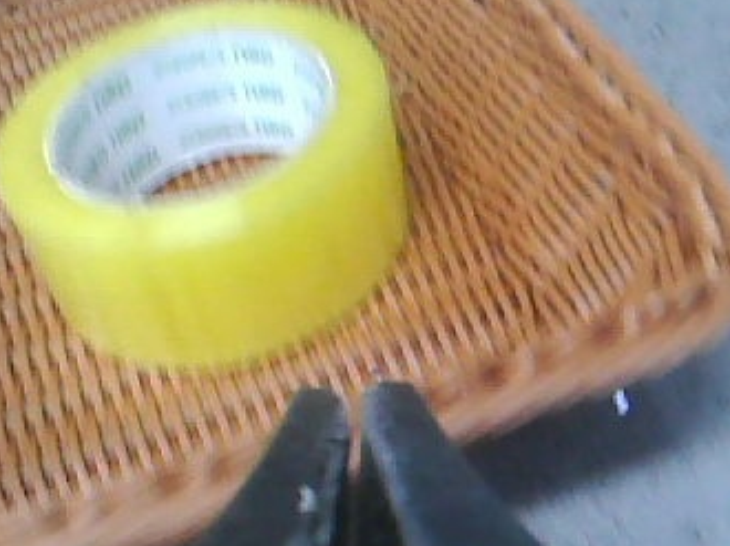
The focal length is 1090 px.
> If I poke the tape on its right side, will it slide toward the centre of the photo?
No
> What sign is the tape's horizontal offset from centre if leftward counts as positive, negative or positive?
Positive
